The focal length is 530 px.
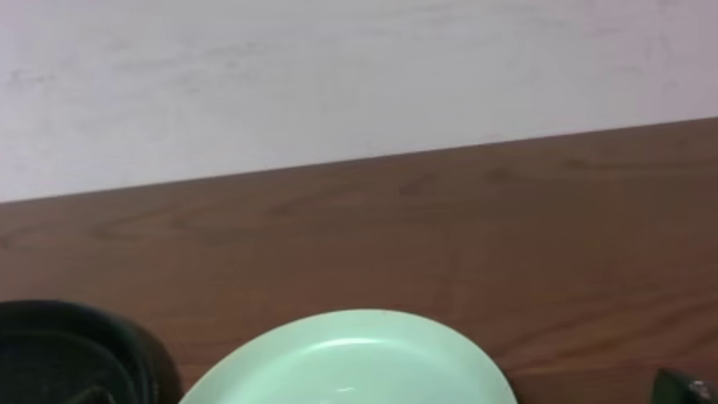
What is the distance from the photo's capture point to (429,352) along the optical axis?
1.021ft

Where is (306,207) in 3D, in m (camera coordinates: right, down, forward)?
(-0.053, 0.006, 0.547)

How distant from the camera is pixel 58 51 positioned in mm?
576

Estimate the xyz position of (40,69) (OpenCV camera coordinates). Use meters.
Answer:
(-0.345, -0.143, 0.587)

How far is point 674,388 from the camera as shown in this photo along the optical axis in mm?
85

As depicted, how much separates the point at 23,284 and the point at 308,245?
0.266 m

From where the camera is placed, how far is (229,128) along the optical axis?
614mm

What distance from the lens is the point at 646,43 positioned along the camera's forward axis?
55.5 cm

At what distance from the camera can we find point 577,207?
1.549 ft

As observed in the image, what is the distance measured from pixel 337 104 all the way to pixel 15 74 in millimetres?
352

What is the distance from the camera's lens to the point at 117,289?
1.515ft

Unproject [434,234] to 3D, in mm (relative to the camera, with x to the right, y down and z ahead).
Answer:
(67, 29, 468)

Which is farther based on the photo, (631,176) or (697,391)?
(631,176)

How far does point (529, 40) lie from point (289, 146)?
0.285 metres

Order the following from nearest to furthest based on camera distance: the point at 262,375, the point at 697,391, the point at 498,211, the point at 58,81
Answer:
the point at 697,391 < the point at 262,375 < the point at 498,211 < the point at 58,81

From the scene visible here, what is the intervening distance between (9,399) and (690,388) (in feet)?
1.336

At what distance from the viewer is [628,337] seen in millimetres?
328

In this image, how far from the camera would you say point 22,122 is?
0.616 m

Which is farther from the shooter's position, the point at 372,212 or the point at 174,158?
the point at 174,158

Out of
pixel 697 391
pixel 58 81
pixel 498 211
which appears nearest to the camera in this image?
pixel 697 391

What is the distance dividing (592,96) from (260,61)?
362mm

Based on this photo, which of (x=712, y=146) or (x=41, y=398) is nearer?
(x=41, y=398)

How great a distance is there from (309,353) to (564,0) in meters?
0.434
